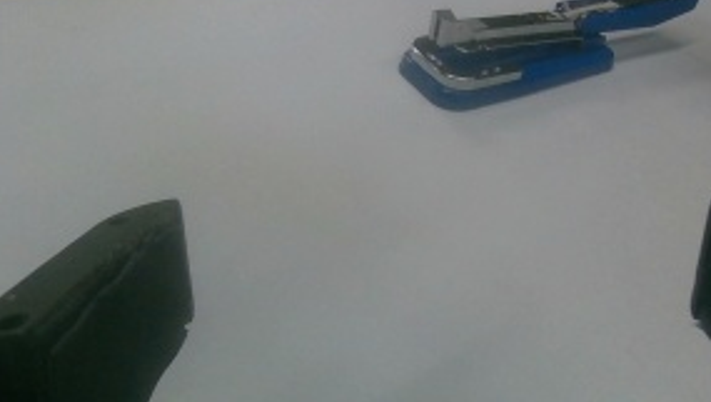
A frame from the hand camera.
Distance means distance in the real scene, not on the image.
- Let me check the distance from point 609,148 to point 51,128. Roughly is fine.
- The actual distance between point 609,148 and point 51,128 is close to 10 inches.
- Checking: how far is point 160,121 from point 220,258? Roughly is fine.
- A straight line from point 160,121 to point 220,258 would be 4 inches long.
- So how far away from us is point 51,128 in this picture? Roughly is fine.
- The photo places point 51,128 at a depth of 10 inches.
